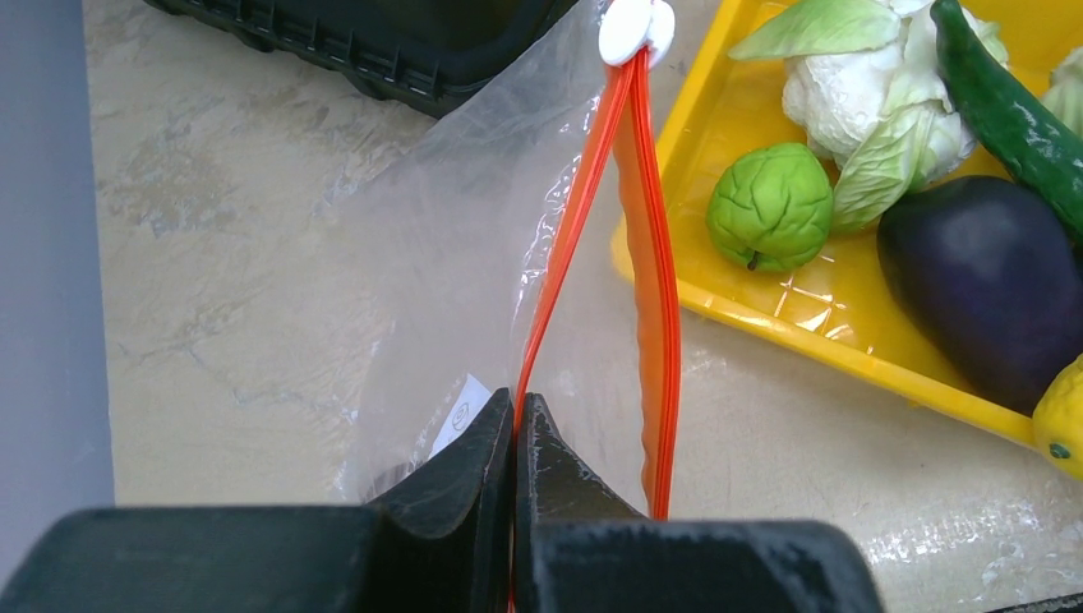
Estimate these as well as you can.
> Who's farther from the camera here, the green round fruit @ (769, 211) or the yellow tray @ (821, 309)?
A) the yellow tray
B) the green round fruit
A
